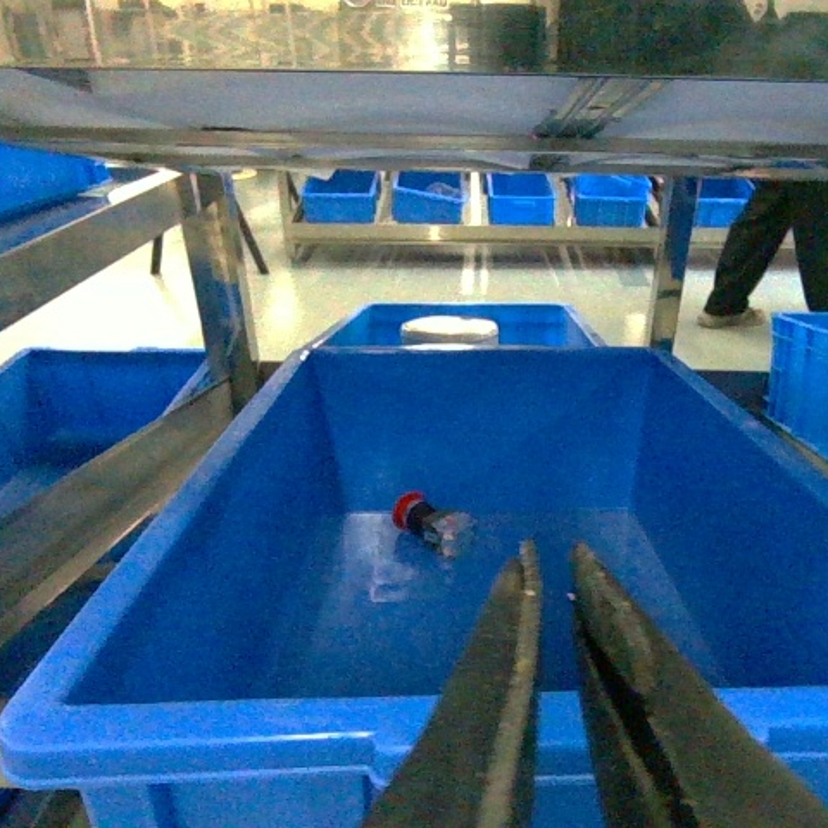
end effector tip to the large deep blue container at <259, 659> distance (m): 0.401
